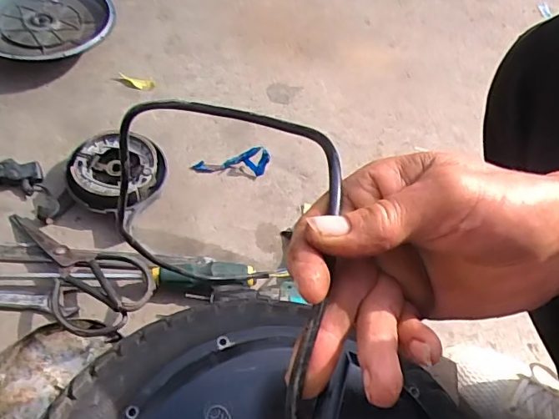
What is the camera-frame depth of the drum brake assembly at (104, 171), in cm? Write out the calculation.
Edge pixels: (65, 170), (167, 170)
Physical size across the view ≈ 13.1 cm
Size in pixels = 167 - 65 = 102 px
Focal length ≈ 510 px
Depth = focal length · physical size / size in pixels = 510 · 13.1 / 102 = 65.5 cm
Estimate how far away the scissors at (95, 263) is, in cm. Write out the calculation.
Edge pixels: (0, 246), (151, 296)
Physical size across the view ≈ 18.3 cm
Size in pixels = √((151 - 0)² + (296 - 246)²) = 159 px
Depth = focal length · physical size / size in pixels = 510 · 18.3 / 159 = 58.7 cm
